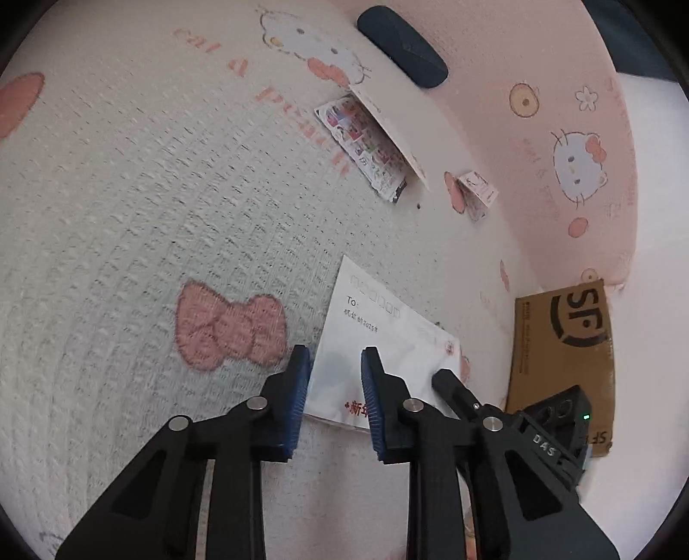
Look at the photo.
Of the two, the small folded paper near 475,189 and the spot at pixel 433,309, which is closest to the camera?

Between the spot at pixel 433,309 and the small folded paper near 475,189, the nearer to the camera turns out to be the spot at pixel 433,309.

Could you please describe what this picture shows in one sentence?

A black two-fingered gripper reaches toward a white envelope-like paper on a pale, cartoon-cat-patterned padded surface, with other papers, a dark rounded case and a brown cardboard box nearby.

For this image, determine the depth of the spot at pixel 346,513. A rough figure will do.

From the viewpoint of this photo, the spot at pixel 346,513 is 122 millimeters away.

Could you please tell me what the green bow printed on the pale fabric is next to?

The bow is pink, not green; it's beside the white paper.

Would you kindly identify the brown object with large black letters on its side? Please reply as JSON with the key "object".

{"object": "cardboard box"}

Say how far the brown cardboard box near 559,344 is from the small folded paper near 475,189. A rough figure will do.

The distance from the brown cardboard box near 559,344 to the small folded paper near 475,189 is 288 millimeters.

